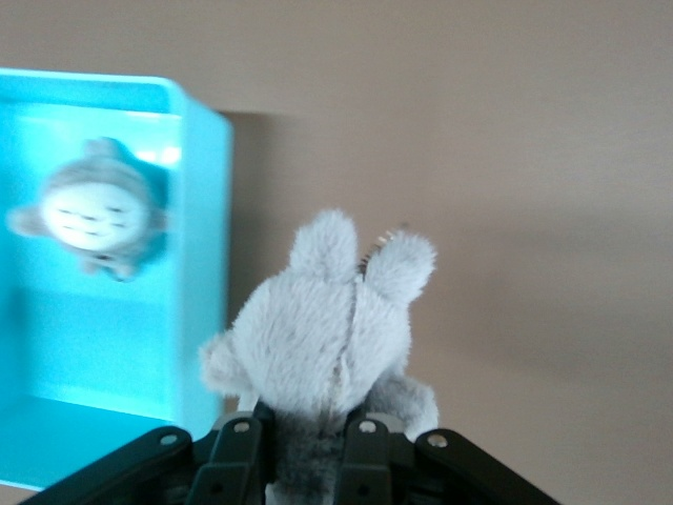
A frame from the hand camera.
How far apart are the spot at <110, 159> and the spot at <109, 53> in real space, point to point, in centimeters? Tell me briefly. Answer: About 10.0 cm apart.
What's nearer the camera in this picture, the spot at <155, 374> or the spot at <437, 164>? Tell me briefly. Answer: Going with the spot at <437, 164>.
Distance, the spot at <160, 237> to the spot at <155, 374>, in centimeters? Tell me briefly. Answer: I get 14.0 cm.
